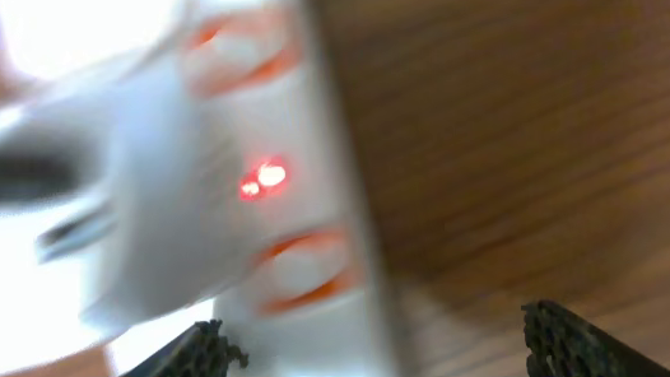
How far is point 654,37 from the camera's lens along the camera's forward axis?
100 mm

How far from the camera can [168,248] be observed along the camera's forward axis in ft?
0.249

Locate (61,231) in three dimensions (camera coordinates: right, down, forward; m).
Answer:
(-0.046, 0.007, 0.072)

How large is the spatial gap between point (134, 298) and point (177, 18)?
0.210 feet

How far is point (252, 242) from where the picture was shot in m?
0.096

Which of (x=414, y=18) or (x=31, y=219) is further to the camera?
(x=414, y=18)

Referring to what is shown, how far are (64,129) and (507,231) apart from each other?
101 mm

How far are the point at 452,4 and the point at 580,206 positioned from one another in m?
0.064

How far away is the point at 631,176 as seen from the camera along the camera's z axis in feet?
0.334

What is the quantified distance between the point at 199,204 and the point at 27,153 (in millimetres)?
27

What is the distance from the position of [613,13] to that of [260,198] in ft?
0.331

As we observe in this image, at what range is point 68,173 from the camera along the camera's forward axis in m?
0.070

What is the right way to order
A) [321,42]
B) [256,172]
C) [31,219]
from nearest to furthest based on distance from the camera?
[31,219], [256,172], [321,42]

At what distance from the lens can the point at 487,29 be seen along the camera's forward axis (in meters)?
0.110

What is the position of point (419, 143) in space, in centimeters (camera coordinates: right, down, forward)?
(2.4, -1.3, 11.4)

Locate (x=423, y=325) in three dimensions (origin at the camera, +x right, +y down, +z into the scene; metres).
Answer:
(0.025, 0.039, 0.115)

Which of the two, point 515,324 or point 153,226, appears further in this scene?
point 515,324

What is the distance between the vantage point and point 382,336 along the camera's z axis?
117 mm

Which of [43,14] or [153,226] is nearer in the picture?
[153,226]

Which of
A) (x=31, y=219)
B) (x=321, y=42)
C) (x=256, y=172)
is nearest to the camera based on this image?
(x=31, y=219)

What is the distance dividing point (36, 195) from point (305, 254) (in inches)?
2.10

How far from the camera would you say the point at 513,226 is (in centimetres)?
10.9

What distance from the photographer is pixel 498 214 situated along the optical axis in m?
0.110
